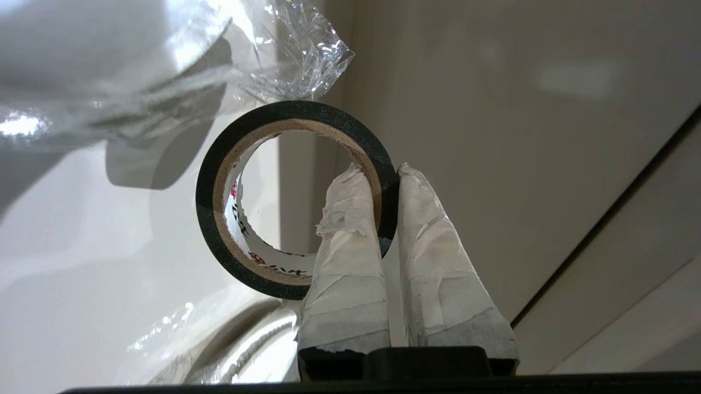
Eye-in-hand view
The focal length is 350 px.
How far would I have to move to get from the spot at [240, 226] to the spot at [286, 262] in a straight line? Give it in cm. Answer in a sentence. As the crow flies, the spot at [240, 226] to the spot at [286, 262] is 2.3 cm.
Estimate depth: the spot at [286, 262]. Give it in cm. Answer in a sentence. Along the camera's viewing axis, the spot at [286, 262] is 14.2 cm out.
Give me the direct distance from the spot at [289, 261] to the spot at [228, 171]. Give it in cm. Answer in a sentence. The actual distance between the spot at [289, 261] and the spot at [228, 171] is close to 4.4 cm.
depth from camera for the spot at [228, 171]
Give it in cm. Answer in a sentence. In this image, the depth of the spot at [228, 171] is roughly 12.5 cm.
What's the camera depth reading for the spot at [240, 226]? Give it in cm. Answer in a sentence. In this image, the depth of the spot at [240, 226] is roughly 13.7 cm.
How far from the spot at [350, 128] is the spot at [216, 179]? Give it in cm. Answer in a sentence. The actual distance between the spot at [216, 179] and the spot at [350, 128] is close to 5.1 cm.
